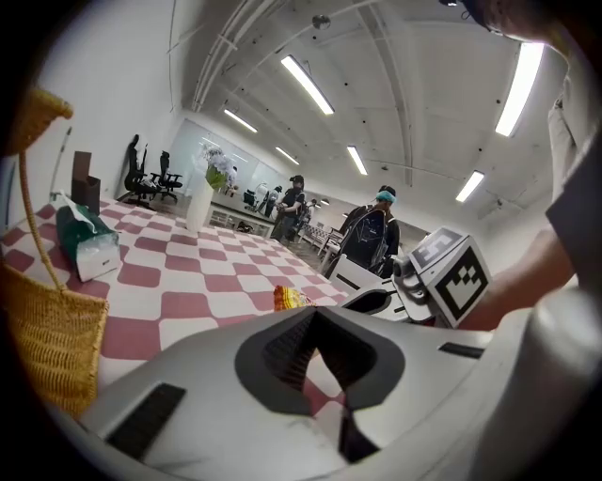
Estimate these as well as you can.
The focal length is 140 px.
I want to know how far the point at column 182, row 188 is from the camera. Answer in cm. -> 333.0 cm, roughly.
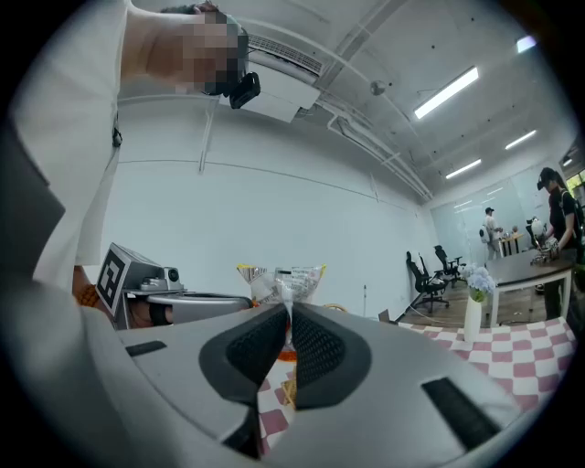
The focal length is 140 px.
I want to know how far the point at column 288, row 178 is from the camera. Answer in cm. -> 135.7 cm, roughly.
